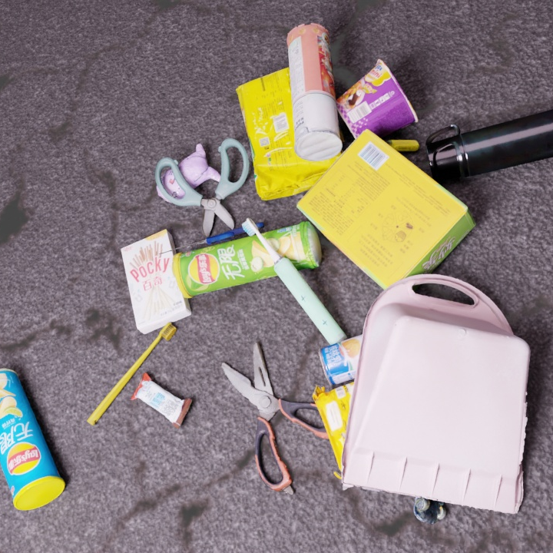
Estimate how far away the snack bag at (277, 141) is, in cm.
115.1
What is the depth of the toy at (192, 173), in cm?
118.5
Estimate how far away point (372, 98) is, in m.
1.050
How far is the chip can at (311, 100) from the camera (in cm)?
107.8
